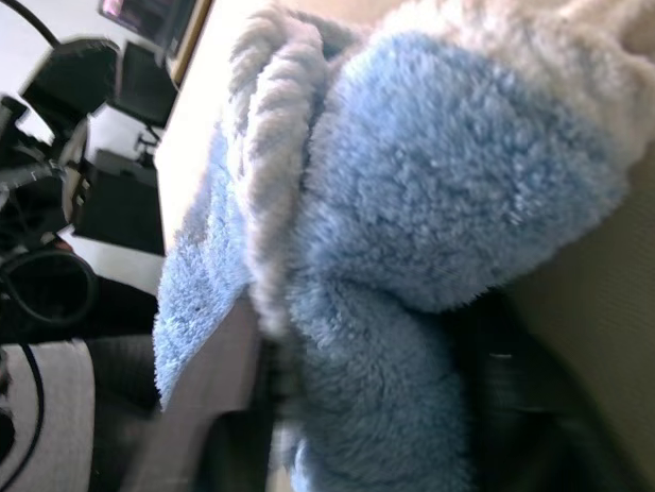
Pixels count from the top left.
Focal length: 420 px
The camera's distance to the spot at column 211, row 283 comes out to 9.4 cm.
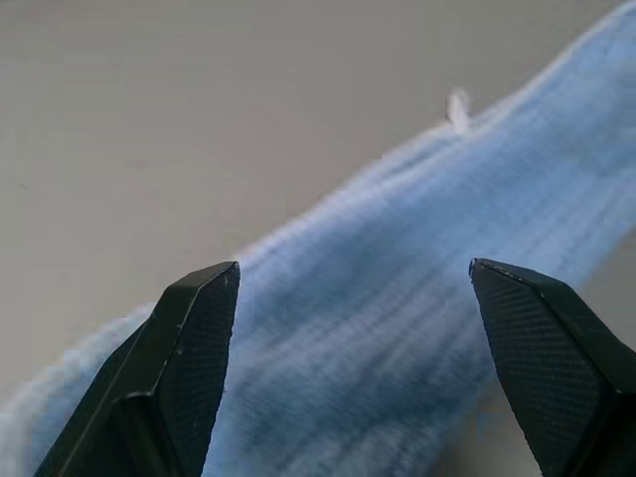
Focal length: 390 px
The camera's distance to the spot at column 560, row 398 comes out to 6.7 cm.
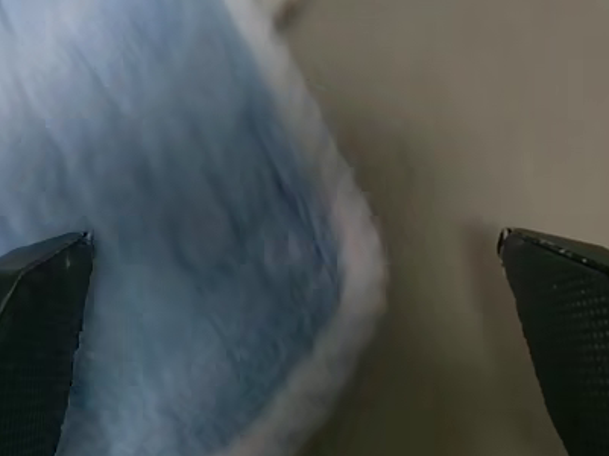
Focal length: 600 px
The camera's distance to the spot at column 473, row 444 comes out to 9.7 cm.
